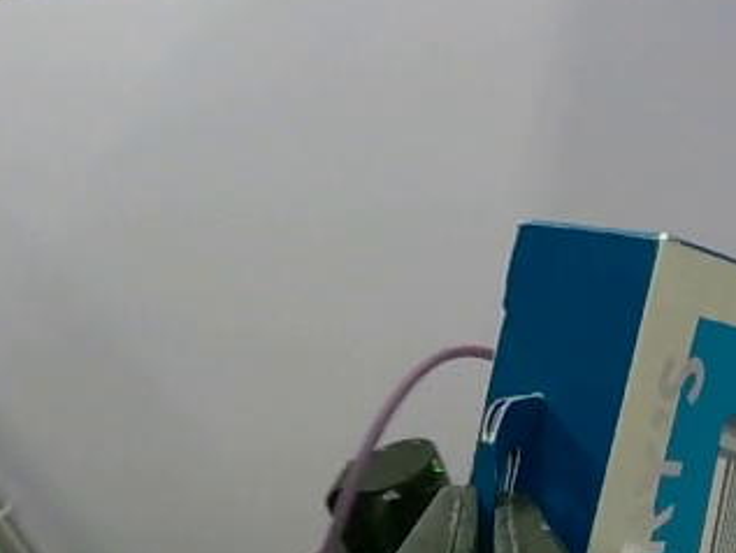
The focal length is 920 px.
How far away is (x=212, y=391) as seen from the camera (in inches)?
34.12

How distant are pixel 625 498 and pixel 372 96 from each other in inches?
27.52

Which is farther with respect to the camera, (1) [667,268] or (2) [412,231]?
(2) [412,231]

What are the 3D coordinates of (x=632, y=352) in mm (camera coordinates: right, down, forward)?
(42, 12, 140)

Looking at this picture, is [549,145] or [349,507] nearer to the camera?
[349,507]

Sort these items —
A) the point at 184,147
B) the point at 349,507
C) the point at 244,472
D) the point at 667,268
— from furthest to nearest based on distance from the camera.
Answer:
the point at 244,472
the point at 184,147
the point at 349,507
the point at 667,268

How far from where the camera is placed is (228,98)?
81.1 centimetres

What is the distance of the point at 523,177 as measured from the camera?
836 mm

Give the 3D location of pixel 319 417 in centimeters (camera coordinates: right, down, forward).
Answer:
(-4.5, 13.4, 87.8)

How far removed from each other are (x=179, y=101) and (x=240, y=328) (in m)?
0.20

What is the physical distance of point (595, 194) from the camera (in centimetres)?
84.2

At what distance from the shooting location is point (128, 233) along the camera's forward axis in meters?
0.83

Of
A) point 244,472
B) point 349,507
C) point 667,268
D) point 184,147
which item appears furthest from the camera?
point 244,472

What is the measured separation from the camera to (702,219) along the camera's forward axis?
0.85 metres

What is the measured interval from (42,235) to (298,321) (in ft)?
0.74

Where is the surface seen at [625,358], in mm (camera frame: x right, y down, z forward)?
(41, 13, 141)

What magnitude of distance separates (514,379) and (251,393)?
731 mm

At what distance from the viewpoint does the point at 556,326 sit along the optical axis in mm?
152

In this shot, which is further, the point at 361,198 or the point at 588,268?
the point at 361,198

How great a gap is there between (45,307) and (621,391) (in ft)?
2.53

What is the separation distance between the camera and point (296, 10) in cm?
79.8

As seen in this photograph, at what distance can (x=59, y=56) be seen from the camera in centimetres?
79.9

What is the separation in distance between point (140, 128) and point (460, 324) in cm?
32.7
